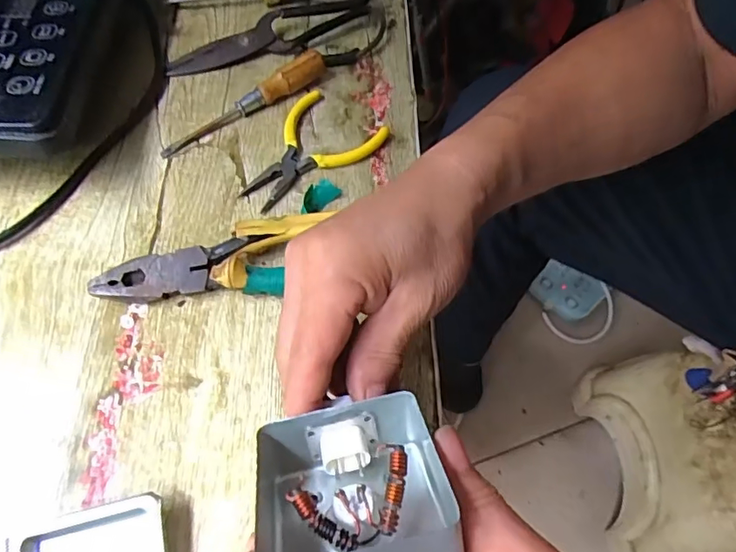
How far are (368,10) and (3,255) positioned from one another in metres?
0.361

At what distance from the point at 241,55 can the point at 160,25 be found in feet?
0.286

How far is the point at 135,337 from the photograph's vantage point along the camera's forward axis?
0.327 metres

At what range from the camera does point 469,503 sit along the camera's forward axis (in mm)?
197

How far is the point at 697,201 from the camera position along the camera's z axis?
37.5 centimetres

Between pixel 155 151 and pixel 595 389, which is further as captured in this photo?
pixel 595 389

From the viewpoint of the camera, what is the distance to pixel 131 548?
10.16 inches

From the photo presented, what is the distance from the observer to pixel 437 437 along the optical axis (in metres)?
0.214

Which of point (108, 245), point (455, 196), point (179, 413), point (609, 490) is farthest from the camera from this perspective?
point (609, 490)

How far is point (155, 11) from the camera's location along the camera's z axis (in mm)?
484

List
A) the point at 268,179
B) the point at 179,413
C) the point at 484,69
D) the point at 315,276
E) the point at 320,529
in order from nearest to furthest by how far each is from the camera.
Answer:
the point at 320,529 < the point at 315,276 < the point at 179,413 < the point at 268,179 < the point at 484,69

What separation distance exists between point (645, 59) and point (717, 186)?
0.113 m

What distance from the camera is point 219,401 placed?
0.308 meters

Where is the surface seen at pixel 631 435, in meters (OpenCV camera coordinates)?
(0.334, 0.202, 0.667)

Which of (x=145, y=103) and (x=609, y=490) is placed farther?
(x=609, y=490)

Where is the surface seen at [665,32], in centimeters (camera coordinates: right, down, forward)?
(18.2, -14.9, 32.3)

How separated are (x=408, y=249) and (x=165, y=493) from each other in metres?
0.186

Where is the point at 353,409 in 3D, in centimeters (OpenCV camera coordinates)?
(-0.7, 6.0, 23.6)

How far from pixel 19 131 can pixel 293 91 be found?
0.199 m

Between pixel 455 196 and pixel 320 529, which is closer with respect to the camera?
pixel 320 529

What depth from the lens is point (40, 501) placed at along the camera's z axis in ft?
0.893

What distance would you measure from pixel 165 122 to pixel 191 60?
0.068 metres

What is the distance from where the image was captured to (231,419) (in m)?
0.303
